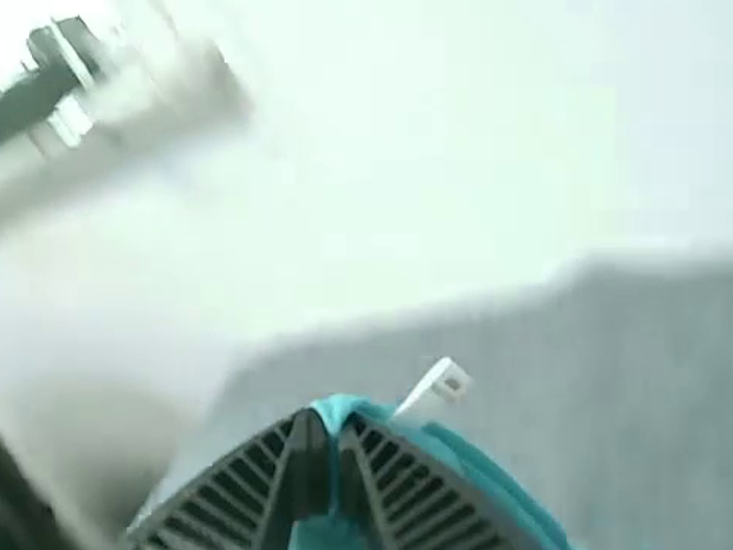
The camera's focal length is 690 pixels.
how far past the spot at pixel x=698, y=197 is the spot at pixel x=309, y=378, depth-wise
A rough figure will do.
Roughly 12 cm.
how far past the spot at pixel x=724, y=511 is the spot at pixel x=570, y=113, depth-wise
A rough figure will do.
Roughly 15 cm.
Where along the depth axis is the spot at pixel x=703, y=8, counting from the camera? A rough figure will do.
The spot at pixel x=703, y=8 sits about 47 cm away.
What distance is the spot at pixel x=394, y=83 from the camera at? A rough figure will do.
Roughly 56 cm.
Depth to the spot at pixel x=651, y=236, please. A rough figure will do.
58 cm.
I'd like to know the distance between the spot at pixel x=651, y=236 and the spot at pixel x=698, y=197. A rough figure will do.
Roughly 5 cm.
